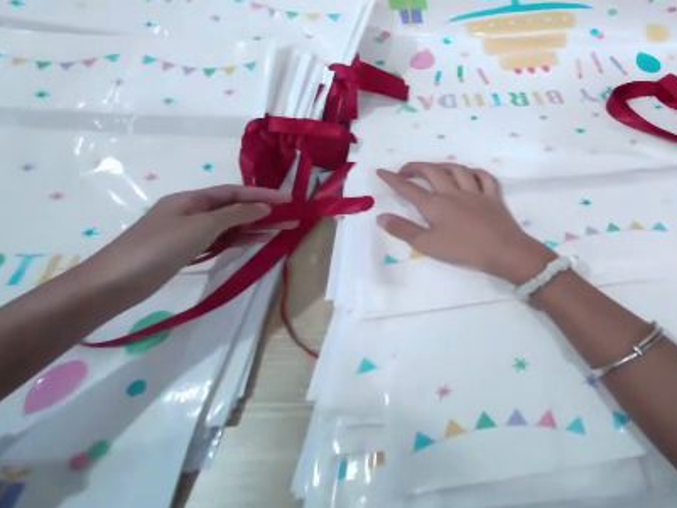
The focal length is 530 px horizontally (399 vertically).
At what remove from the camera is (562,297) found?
1.174ft

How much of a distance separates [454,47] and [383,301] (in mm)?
390

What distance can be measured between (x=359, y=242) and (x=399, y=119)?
18.4 cm

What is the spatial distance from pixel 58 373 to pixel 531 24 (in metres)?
0.57

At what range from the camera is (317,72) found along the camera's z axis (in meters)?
0.50

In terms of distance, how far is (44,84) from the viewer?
543 millimetres

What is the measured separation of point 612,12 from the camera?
0.48 meters

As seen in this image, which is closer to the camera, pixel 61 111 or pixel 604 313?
pixel 604 313

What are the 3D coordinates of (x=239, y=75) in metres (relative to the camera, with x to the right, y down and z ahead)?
(-0.092, -0.204, 0.488)

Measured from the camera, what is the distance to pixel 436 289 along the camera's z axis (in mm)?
420

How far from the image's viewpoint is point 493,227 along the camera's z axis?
1.300 ft

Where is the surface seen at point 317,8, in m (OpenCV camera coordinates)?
(-0.036, -0.312, 0.500)

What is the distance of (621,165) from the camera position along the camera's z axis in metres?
0.45

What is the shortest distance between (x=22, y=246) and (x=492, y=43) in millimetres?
490

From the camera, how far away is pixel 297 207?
0.49 metres

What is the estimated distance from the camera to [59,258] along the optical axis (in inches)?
20.64

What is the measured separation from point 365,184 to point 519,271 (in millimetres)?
188

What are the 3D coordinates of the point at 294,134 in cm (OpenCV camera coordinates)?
(-4.4, -13.8, 50.0)

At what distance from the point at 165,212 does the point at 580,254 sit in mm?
295
